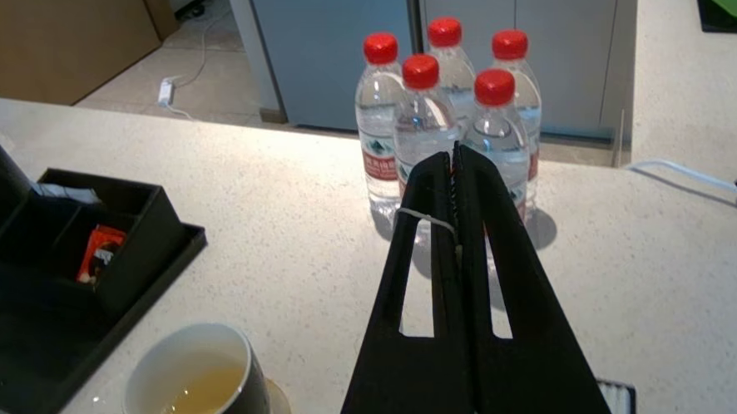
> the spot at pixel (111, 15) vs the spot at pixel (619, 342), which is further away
the spot at pixel (111, 15)
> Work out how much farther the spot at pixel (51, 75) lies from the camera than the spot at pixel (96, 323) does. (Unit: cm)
192.9 centimetres
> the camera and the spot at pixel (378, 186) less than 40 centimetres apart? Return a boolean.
false
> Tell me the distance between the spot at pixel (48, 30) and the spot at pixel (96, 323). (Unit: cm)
236.8 centimetres
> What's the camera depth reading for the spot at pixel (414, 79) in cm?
44.8 centimetres
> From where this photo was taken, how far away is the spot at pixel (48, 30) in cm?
242.9 centimetres
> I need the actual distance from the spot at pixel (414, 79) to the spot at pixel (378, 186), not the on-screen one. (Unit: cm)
15.8 centimetres
